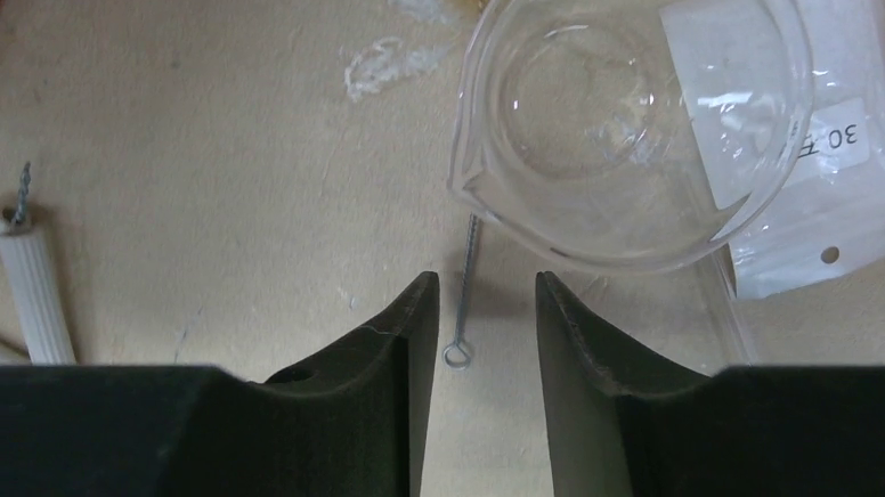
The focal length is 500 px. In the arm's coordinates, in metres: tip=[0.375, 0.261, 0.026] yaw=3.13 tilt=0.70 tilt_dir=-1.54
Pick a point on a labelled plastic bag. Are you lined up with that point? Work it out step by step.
Labelled plastic bag: at (822, 177)
Where the gripper would land if lowered vertically: (489, 271)
Offset right in the picture ≈ 0.102 m
Offset up in the picture ≈ 0.031 m
Picture right, in the arm's axes = (cos(yaw), sin(yaw)) = (cos(3.13), sin(3.13)) = (-1.000, 0.012)
Picture up, in the arm's axes = (-sin(yaw), cos(yaw)) = (-0.012, -1.000)
Move = offset right × picture right + offset up × picture up = 0.102 × (-1.000, 0.012) + 0.031 × (-0.012, -1.000) = (-0.102, -0.030) m
New position = tip + move = (0.375, 0.261) + (-0.102, -0.030) = (0.273, 0.231) m
Length of the move = √((-0.102)² + (-0.030)²) = 0.106 m
Lined up (within 0.02 m)? 0.106 ≥ 0.02, so no
